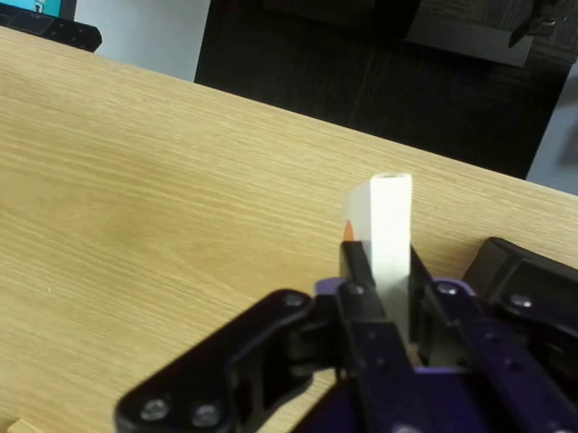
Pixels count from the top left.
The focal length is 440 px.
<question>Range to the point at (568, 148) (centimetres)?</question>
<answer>That's 90cm.</answer>
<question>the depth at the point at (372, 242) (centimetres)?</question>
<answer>The camera is 15cm from the point at (372, 242).</answer>
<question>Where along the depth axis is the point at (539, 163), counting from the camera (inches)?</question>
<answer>Looks like 41in.</answer>
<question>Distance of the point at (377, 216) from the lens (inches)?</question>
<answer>6in, roughly.</answer>
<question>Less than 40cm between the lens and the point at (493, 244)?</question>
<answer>yes</answer>
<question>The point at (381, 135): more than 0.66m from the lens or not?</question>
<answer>yes</answer>
